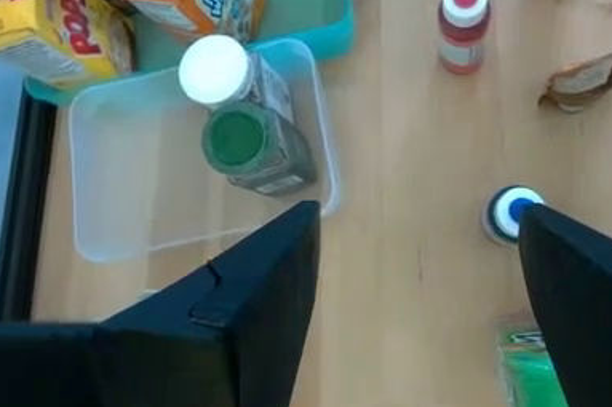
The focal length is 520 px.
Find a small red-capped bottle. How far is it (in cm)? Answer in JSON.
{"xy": [464, 15], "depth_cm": 32.0}
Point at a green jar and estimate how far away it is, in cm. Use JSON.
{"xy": [258, 152], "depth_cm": 30.4}
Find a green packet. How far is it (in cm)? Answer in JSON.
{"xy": [528, 375], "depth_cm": 24.6}
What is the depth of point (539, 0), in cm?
41.4
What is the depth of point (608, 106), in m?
0.388
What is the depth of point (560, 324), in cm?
8.7
